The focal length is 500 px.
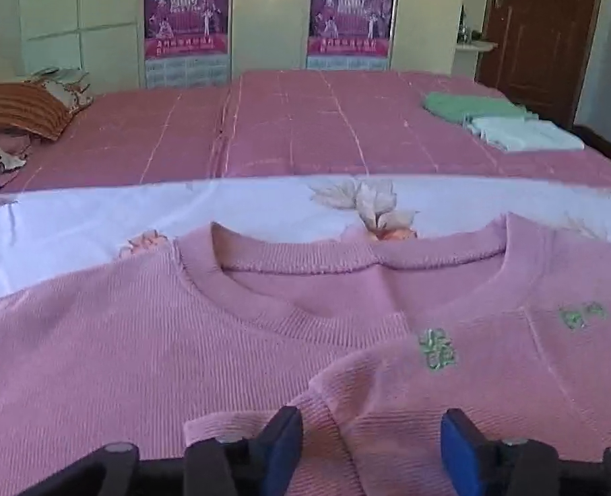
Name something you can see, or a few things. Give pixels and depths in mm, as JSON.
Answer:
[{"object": "pink knit sweater", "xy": [49, 356], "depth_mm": 189}, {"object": "white floral duvet", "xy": [49, 229], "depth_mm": 281}, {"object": "pink checked cover", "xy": [320, 126], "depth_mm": 1219}]

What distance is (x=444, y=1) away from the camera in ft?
7.14

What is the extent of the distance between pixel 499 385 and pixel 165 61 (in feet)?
7.50

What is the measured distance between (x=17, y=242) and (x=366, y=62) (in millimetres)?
2248

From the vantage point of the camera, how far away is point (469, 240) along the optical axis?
0.893 ft

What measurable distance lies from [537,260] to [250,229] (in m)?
0.16

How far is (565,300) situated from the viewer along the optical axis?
0.738 ft

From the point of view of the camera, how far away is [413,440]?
0.491ft

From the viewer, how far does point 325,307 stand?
0.23 meters

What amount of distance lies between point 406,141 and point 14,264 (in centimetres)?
101.3

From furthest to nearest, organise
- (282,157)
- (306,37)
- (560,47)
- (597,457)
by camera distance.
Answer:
(560,47), (306,37), (282,157), (597,457)

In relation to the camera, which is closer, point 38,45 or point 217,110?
point 217,110

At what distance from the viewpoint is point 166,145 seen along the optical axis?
1255mm

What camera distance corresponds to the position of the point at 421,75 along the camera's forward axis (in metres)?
1.82

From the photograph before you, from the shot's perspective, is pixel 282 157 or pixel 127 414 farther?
pixel 282 157

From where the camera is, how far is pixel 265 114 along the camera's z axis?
1.31 m

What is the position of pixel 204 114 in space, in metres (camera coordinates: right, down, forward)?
(-0.310, -0.403, 1.467)

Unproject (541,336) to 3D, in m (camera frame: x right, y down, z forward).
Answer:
(0.100, 0.037, 0.196)
